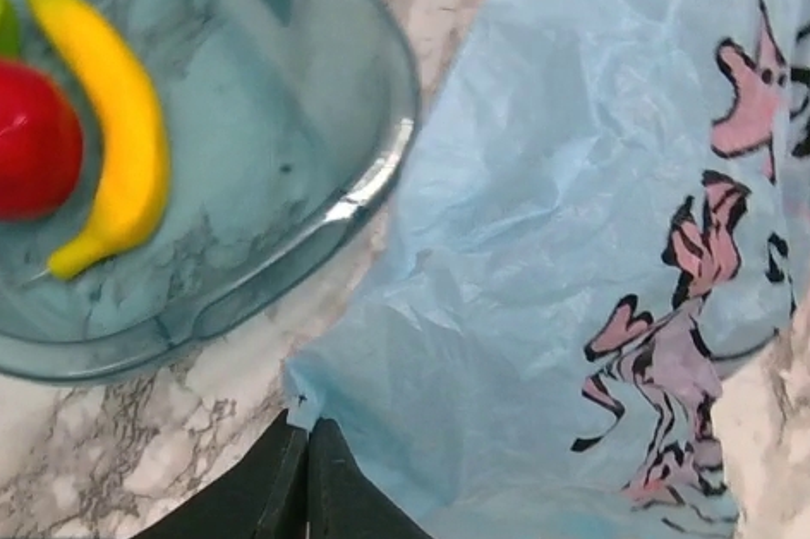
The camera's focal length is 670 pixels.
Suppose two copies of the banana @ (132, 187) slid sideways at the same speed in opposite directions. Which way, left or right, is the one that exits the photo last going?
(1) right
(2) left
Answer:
1
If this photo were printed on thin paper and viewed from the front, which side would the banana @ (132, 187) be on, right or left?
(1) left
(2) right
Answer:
1
